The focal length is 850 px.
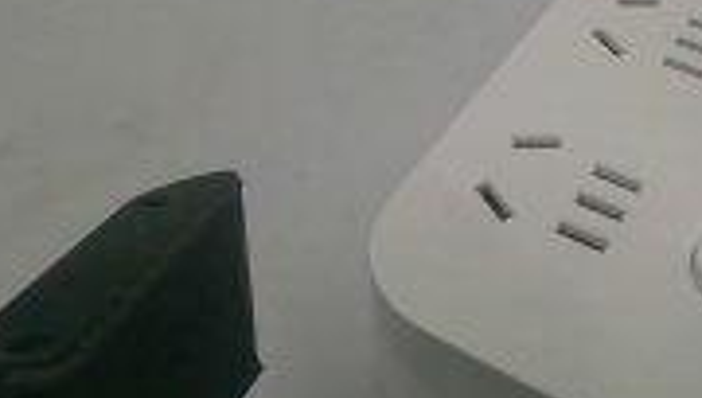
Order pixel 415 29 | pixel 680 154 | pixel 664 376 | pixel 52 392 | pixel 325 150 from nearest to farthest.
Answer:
pixel 52 392
pixel 664 376
pixel 680 154
pixel 325 150
pixel 415 29

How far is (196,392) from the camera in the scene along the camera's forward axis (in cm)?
8.5

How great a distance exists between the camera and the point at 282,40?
0.200m

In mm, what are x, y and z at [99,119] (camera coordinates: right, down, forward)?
(-51, -17, 188)

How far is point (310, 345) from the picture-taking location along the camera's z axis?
0.149m

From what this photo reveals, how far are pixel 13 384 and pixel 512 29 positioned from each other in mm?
155

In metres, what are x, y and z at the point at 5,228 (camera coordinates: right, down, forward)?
(-0.063, 0.005, 0.172)

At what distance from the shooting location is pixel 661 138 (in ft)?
0.422

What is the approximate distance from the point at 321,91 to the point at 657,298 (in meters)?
0.098

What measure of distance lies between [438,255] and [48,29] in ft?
0.424

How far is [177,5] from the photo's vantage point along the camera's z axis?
211mm

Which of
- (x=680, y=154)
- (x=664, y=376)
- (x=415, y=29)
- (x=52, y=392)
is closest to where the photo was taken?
(x=52, y=392)

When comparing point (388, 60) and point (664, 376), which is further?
point (388, 60)

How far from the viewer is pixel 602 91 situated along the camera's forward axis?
0.137 m

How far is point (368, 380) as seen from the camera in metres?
0.144

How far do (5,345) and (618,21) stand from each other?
0.381ft

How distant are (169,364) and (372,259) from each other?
0.149 feet

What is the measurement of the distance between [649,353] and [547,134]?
4.0 cm

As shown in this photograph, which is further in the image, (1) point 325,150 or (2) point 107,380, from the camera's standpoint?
(1) point 325,150

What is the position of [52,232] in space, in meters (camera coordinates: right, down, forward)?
(-0.054, 0.006, 0.170)

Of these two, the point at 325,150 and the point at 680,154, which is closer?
the point at 680,154

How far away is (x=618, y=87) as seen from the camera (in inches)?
5.40

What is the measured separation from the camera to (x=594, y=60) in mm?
142
